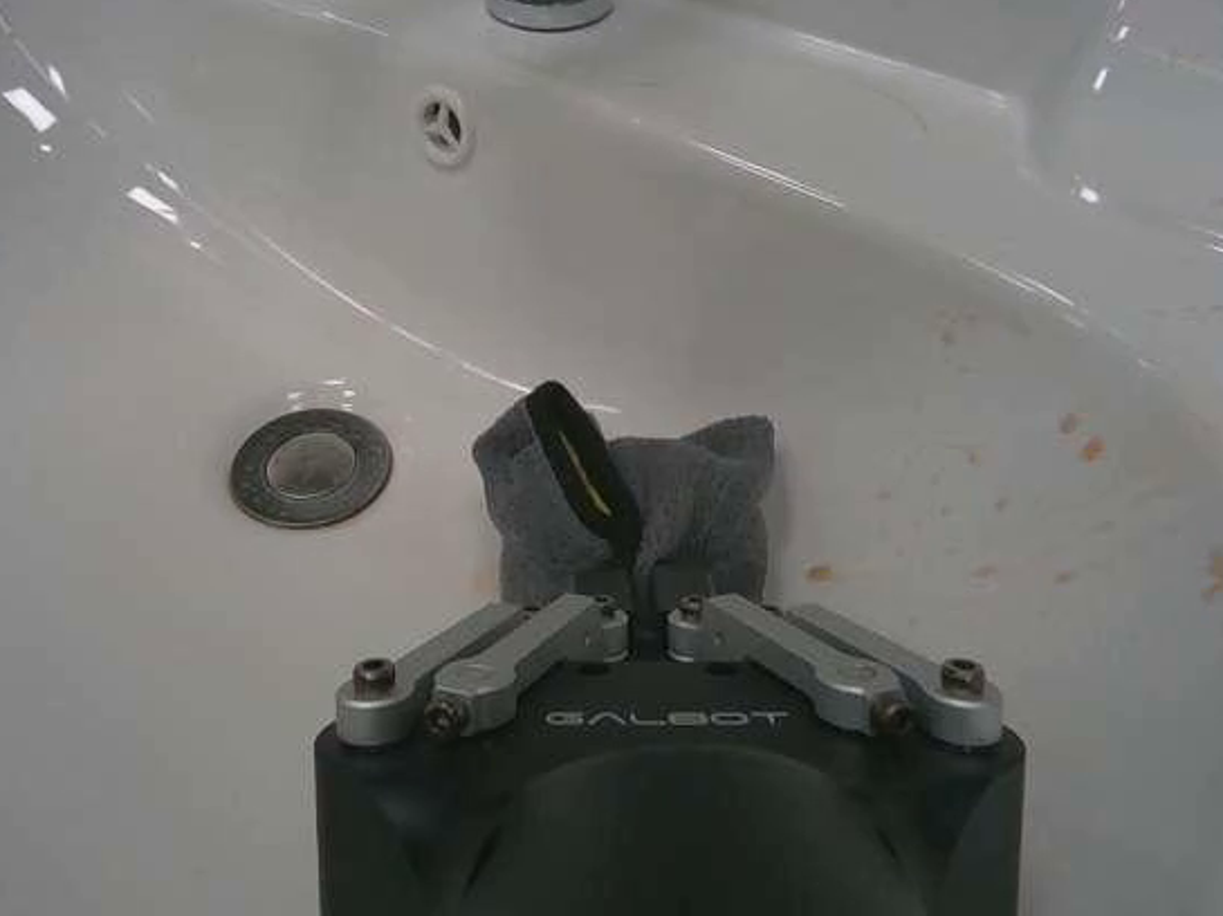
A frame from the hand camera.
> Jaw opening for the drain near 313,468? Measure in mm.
Just about 61mm.
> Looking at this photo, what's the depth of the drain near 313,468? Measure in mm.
Roughly 333mm from the viewpoint.
